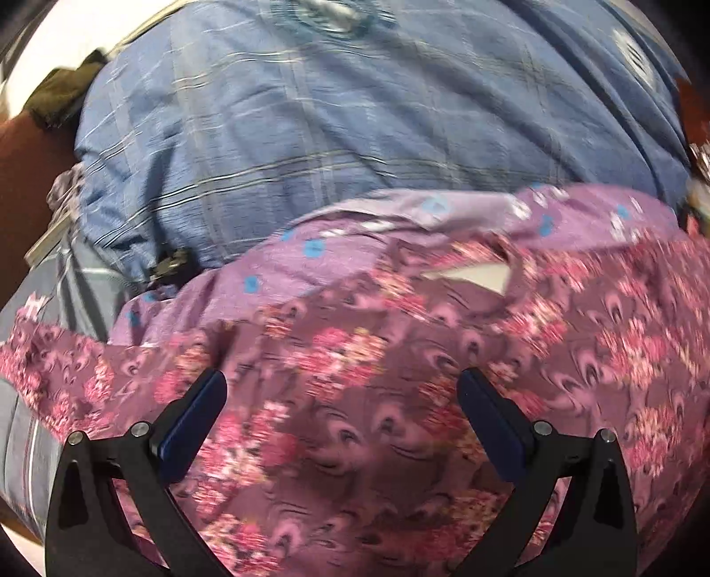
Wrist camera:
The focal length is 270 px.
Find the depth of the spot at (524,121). 8.1 inches
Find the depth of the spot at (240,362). 7.5 inches
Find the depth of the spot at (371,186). 10.5 inches
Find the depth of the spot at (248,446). 5.6 inches
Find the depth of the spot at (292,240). 11.8 inches
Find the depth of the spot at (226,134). 10.0 inches
